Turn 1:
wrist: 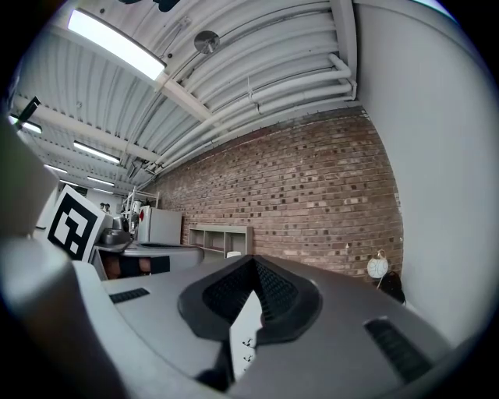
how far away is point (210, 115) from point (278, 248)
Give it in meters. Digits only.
1.97

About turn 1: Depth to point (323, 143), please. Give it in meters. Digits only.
1.00

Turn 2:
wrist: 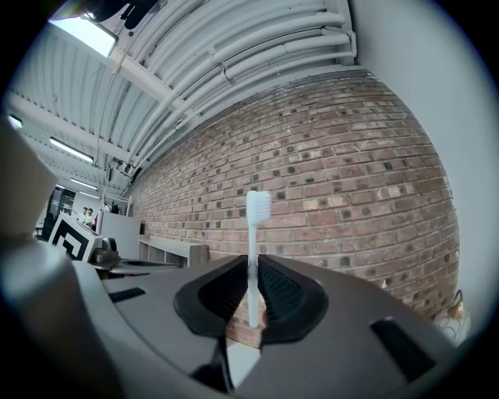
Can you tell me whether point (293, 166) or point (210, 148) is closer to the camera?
point (293, 166)

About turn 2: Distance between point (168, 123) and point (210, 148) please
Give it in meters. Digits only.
0.74

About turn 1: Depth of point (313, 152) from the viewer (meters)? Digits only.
1.04

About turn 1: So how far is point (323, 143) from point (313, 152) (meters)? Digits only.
0.15

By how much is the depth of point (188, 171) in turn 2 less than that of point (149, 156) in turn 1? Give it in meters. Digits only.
1.30

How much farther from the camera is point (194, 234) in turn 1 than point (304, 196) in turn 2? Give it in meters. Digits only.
0.99

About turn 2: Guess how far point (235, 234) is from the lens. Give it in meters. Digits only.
0.59

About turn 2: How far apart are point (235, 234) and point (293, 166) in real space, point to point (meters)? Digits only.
0.44

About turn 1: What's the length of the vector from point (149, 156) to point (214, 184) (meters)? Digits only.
2.25

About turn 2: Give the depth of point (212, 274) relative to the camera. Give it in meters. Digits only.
0.07

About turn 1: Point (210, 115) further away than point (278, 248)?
Yes.

